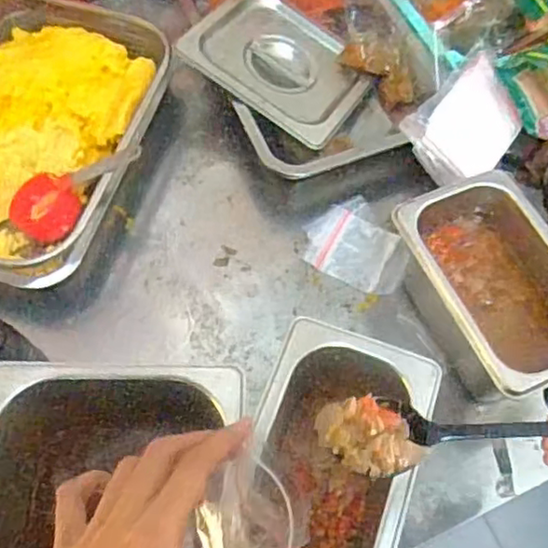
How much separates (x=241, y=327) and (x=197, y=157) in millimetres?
208

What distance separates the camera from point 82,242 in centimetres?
54.8

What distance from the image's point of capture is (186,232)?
1.996 ft

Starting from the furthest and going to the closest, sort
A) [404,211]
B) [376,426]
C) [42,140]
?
[42,140] → [404,211] → [376,426]

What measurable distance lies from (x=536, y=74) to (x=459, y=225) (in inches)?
7.23

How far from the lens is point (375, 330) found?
55.7 cm

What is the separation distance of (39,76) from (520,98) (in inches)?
17.71

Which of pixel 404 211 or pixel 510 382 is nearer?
pixel 510 382

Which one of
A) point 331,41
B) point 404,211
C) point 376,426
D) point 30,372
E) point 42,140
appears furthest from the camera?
point 331,41

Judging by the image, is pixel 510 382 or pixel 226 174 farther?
pixel 226 174

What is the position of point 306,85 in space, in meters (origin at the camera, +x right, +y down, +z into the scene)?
(0.033, -0.192, 0.660)

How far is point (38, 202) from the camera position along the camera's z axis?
0.586m

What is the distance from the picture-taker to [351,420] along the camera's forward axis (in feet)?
1.038

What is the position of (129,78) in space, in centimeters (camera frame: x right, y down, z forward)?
(-13.7, -18.5, 62.0)

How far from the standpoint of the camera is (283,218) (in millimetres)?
614

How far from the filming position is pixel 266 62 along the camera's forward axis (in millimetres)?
658

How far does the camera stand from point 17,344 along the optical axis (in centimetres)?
47.8

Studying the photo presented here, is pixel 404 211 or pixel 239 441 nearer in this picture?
pixel 239 441

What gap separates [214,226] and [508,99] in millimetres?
302

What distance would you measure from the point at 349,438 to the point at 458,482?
25.8 cm

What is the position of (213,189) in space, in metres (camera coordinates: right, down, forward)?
(-0.058, -0.082, 0.633)

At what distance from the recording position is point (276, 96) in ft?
2.107

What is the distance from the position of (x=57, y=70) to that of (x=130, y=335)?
0.266m
